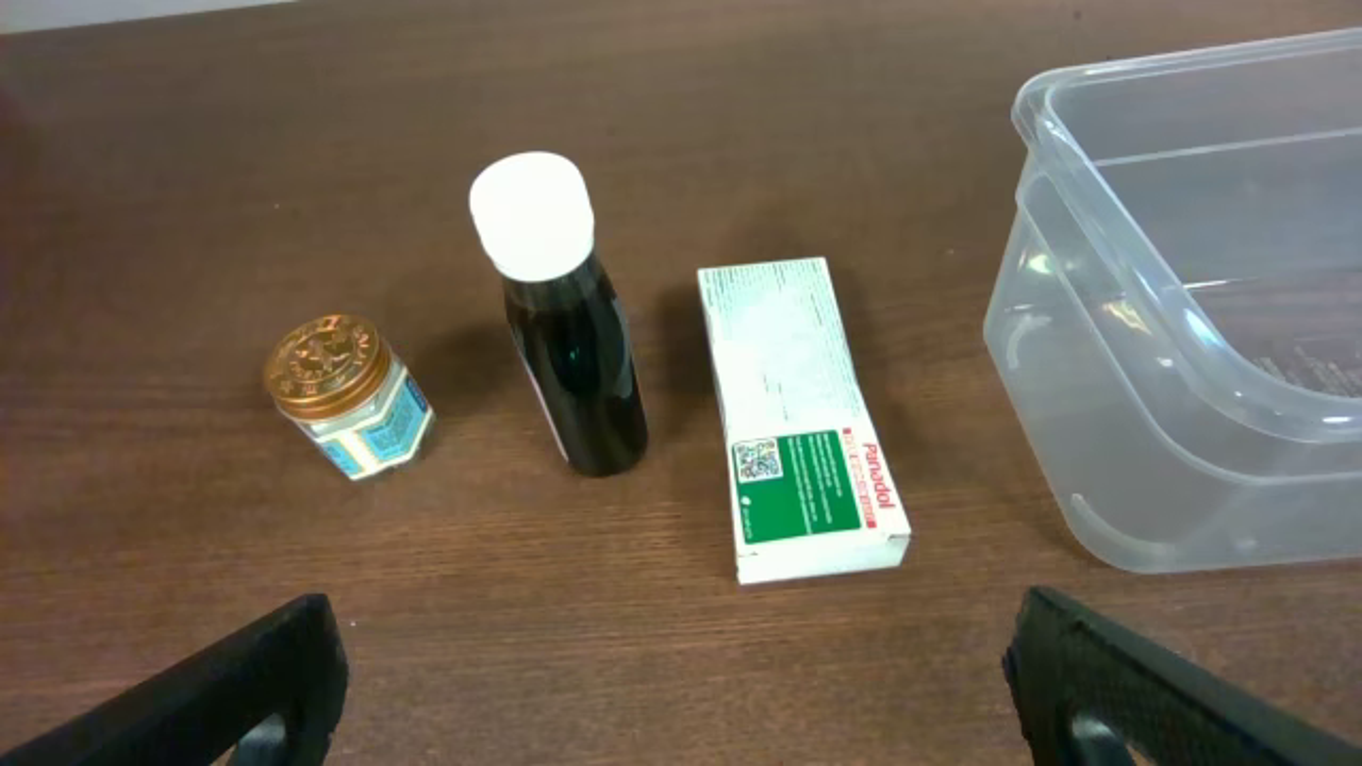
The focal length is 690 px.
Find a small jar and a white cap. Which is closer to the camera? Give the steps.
Small jar: pixel (343, 390), depth ~ 22.3 cm
White cap: pixel (526, 194), depth ~ 17.5 cm
Depths: 17.5 < 22.3
Closer to the camera: white cap
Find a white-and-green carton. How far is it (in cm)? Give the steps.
Position in the image: (820, 520)
Edge pixels: (724, 427), (864, 409)
Span in the image = sqrt((864 - 724)**2 + (427 - 409)**2) = 141 px
Physical span ~ 4.5 cm
Distance = focal length * physical span / span in the image = 690 * 4.5 / 141 = 22.0 cm
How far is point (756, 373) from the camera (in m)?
0.23
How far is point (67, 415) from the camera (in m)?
0.29
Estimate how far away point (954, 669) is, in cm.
20.0
